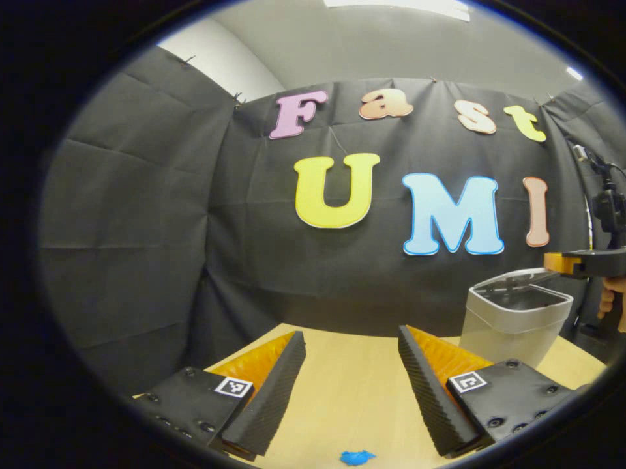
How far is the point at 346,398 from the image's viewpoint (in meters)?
0.360

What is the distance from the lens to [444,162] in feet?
2.293

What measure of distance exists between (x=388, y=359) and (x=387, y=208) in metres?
0.634

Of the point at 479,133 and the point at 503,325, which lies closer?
the point at 503,325

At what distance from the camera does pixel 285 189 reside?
2.965 feet

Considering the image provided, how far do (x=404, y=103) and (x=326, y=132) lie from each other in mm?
437

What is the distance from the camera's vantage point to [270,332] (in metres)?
0.788

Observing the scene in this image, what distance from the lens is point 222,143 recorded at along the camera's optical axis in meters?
1.080

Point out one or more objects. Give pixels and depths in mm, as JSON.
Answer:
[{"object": "bin", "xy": [510, 322], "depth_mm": 216}, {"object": "desk", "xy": [347, 384], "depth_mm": 423}]

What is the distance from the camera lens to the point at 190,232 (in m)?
0.939

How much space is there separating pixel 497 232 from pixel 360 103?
93.5cm

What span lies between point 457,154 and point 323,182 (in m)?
0.614

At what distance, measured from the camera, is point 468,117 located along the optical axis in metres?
0.660

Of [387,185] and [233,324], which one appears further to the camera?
[233,324]

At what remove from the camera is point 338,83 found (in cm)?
89.6

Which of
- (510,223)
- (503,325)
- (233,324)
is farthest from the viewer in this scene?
(233,324)

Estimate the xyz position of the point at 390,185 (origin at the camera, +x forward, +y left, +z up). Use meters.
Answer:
(0.764, -0.303, 0.222)

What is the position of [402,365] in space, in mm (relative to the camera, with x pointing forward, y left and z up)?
(488, -260, -471)
